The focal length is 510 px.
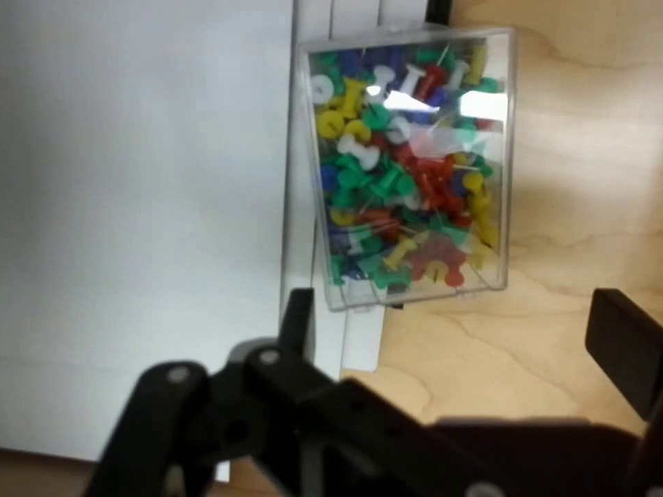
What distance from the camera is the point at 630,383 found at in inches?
5.23

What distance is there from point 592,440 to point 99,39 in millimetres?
195

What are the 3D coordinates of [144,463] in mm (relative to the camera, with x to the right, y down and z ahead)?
(-31, 35, 85)

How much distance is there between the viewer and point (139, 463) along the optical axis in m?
0.085

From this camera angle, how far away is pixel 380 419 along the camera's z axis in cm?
8.8

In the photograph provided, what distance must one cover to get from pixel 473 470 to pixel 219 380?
6.3 centimetres

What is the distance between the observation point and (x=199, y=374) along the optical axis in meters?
0.109

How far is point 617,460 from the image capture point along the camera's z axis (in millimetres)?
84

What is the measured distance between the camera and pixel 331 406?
0.091 meters

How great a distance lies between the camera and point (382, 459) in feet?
0.257

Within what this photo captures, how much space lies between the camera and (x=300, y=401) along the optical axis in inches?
3.69

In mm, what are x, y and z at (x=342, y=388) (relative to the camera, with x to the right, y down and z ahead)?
(2, 27, 97)

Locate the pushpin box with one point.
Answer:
(409, 173)
